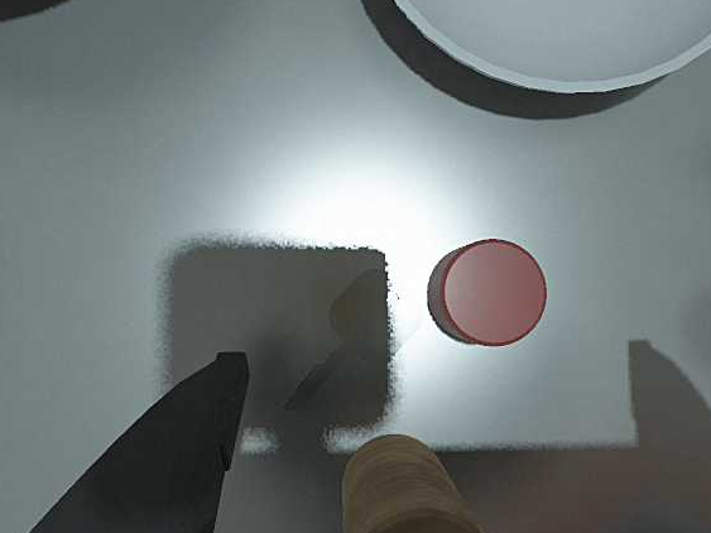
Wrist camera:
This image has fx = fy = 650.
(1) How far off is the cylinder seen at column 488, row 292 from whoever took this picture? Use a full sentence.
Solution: The depth of the cylinder seen at column 488, row 292 is 182 mm.
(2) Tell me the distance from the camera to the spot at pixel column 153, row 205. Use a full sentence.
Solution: From the viewpoint of this photo, the spot at pixel column 153, row 205 is 208 mm away.
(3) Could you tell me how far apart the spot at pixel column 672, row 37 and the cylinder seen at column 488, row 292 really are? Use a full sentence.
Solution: A string stretched from the spot at pixel column 672, row 37 to the cylinder seen at column 488, row 292 would measure 96 mm.
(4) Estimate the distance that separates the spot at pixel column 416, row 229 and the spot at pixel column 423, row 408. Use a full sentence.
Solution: The spot at pixel column 416, row 229 and the spot at pixel column 423, row 408 sit about 57 mm from each other.
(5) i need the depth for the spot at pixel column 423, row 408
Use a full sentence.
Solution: The distance from the camera to the spot at pixel column 423, row 408 is 208 mm.
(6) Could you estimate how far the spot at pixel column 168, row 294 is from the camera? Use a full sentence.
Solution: The spot at pixel column 168, row 294 appears at a camera distance of 207 mm.
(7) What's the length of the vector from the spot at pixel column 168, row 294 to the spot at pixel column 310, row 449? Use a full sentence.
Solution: Between the spot at pixel column 168, row 294 and the spot at pixel column 310, row 449, the distance is 66 mm.
